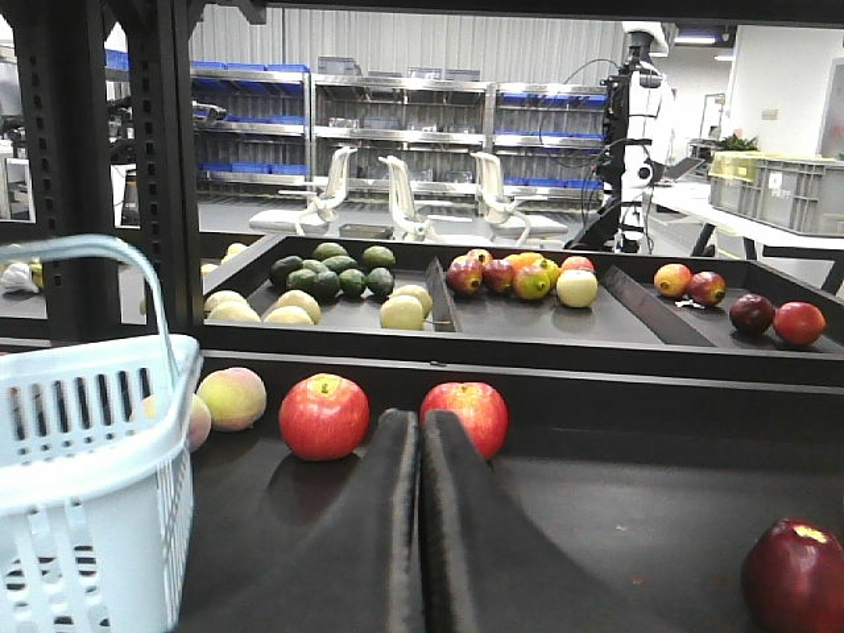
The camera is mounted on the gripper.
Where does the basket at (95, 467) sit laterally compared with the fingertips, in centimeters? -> left 16.6
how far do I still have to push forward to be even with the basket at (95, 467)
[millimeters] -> 189
